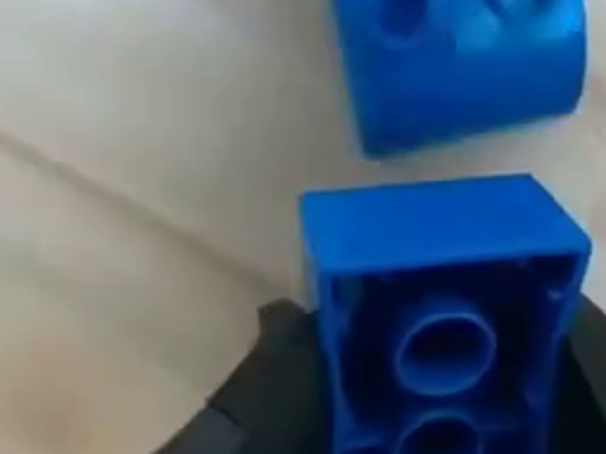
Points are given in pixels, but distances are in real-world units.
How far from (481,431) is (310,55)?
0.060 metres

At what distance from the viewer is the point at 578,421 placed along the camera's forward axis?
0.071 metres

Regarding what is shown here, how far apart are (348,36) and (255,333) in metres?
0.057

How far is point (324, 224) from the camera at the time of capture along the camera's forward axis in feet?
0.306

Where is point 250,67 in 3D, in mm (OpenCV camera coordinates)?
(-8, -24, 118)

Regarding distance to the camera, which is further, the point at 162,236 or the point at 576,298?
the point at 162,236

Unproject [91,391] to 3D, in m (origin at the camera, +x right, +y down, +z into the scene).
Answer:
(-0.038, 0.029, 0.139)

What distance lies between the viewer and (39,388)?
13.9 centimetres

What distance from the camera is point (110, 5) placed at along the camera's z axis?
115mm

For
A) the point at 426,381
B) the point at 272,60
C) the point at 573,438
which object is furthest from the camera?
the point at 272,60

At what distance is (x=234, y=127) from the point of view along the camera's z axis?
0.398 feet

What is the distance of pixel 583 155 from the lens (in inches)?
4.85

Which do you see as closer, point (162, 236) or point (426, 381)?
point (426, 381)

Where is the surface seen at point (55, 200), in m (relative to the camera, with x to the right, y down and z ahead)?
(-0.040, -0.004, 0.126)

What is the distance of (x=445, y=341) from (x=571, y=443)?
0.087 ft

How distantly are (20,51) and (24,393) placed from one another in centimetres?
6.1

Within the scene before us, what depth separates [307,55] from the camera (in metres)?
0.117

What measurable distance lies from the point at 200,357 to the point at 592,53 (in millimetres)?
82

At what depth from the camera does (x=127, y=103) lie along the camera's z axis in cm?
12.0

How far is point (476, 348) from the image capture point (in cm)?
8.9

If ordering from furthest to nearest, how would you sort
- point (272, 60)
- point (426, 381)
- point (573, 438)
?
1. point (272, 60)
2. point (426, 381)
3. point (573, 438)

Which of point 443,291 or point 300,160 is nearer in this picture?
point 443,291
